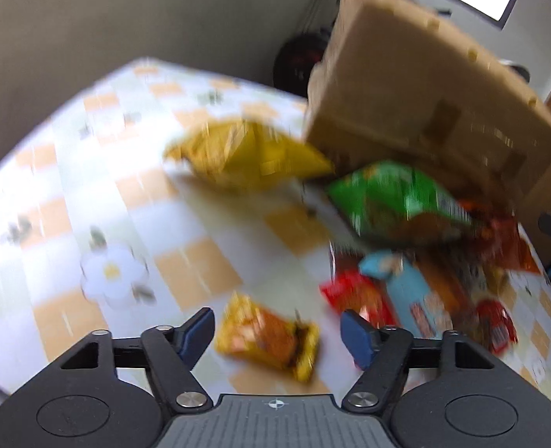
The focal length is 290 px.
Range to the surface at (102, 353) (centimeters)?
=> 7.3 cm
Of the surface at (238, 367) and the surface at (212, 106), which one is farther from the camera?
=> the surface at (212, 106)
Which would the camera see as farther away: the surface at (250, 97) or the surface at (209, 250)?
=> the surface at (250, 97)
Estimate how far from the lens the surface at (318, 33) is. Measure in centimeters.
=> 111.8 cm
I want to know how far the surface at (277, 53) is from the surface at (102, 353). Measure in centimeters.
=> 150.3 cm
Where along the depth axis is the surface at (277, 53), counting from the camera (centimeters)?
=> 128.3 cm
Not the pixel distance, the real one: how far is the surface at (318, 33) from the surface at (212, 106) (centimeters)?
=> 105.6 cm
